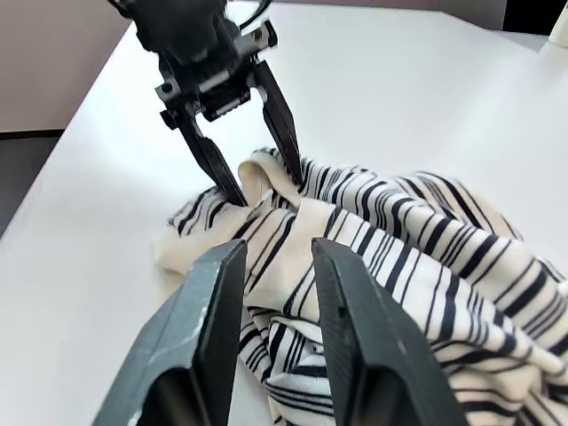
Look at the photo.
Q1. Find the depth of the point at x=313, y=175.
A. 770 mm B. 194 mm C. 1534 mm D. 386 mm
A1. B.

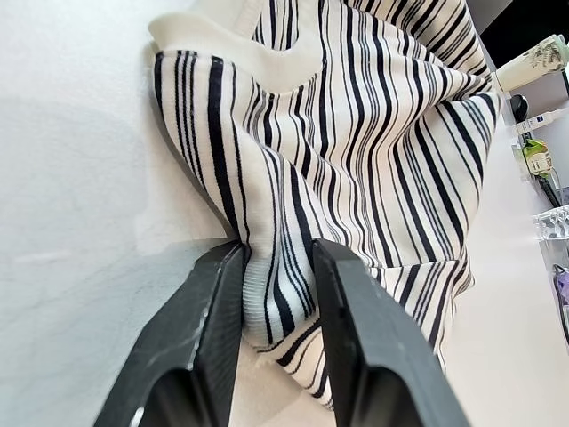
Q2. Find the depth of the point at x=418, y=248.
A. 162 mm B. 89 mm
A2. A.

